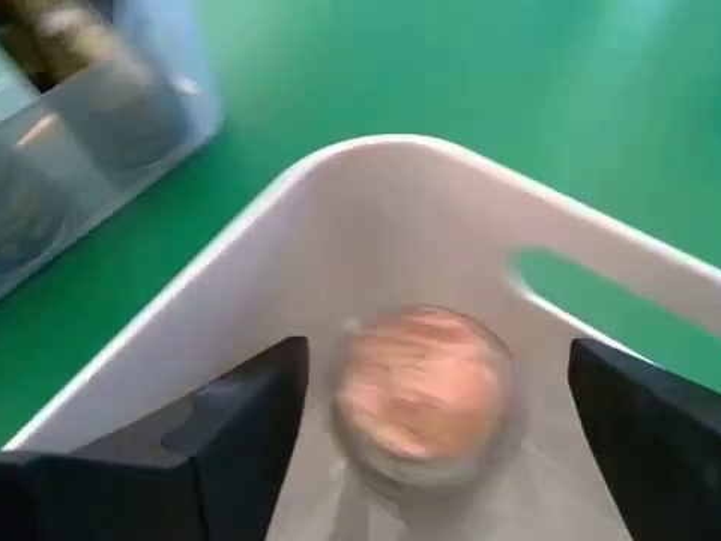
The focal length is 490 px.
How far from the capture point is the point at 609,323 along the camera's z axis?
158 mm

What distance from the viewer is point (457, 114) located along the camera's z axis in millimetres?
214

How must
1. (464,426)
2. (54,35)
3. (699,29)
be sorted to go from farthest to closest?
(699,29) > (54,35) > (464,426)

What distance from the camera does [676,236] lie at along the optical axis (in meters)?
0.172

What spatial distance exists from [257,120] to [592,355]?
0.185m

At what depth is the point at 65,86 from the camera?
0.159 m

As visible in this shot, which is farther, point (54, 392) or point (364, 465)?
point (54, 392)

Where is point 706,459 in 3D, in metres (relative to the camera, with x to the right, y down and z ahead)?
(0.044, 0.024, 0.059)

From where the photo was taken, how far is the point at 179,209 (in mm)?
204

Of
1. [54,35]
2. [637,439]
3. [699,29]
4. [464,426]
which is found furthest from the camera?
[699,29]

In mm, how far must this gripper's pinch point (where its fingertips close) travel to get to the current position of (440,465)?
44

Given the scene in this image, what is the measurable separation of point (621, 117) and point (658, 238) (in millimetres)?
62

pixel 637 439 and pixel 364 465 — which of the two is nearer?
pixel 637 439

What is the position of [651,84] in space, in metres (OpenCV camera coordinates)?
(0.130, -0.083, 0.211)

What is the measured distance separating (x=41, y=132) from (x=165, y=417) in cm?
14.0

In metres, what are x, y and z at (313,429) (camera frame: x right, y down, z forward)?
(-0.015, 0.049, 0.152)

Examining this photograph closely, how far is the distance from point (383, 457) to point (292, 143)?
13.8 cm

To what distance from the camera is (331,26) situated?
256 mm

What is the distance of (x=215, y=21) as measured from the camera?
0.883 ft

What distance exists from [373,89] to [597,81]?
10.2 cm

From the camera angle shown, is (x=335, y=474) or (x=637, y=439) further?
(x=335, y=474)

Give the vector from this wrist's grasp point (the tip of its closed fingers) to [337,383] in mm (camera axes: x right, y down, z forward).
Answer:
(-22, 16, 48)

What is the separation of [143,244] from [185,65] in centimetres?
7.2

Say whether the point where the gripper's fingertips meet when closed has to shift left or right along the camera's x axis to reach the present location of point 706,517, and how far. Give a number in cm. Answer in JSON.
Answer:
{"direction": "right", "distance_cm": 2.8}

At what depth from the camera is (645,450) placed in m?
0.069

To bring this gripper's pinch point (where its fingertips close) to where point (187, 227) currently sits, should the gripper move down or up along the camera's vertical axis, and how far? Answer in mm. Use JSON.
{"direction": "up", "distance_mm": 37}

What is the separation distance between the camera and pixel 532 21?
0.242m
